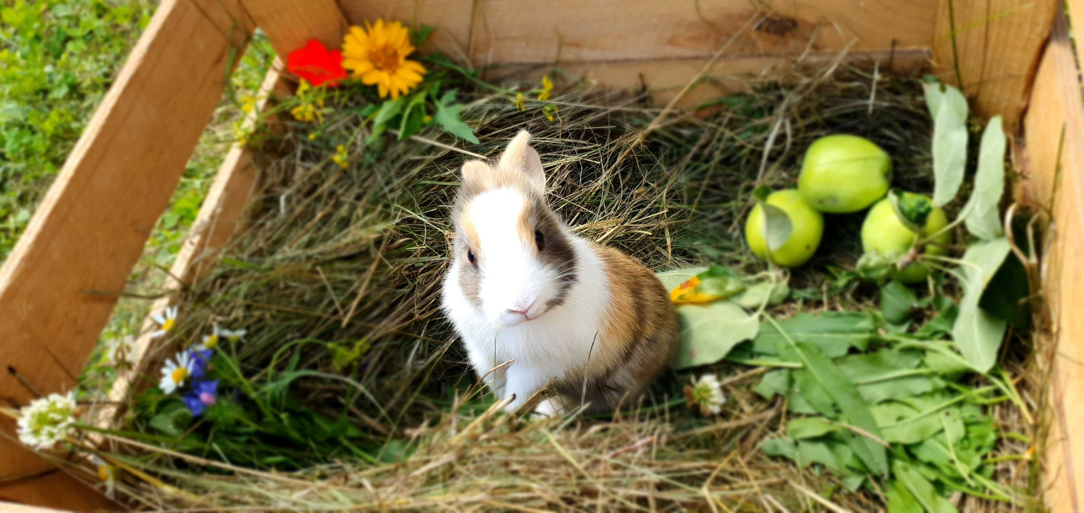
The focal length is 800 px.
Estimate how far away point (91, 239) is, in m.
0.523
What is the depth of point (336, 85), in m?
0.574
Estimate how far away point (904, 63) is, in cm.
57.6
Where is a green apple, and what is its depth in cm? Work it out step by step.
Position in the image: (843, 174)
Opposite edges: (798, 181), (891, 166)
Size in the image = √((891 − 798)² + (181 − 166)²) = 94 px
True size ≈ 6.3 cm
Distance from the camera = focal length × true size / size in the image = 800 × 6.3 / 94 = 53.6 cm
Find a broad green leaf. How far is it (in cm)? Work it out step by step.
Position in the image: (971, 316)
Opposite edges: (976, 368), (983, 241)
Size in the image = √((983 − 976)² + (368 − 241)²) = 127 px
True size ≈ 8.0 cm
Distance from the camera = focal length × true size / size in the image = 800 × 8.0 / 127 = 50.4 cm
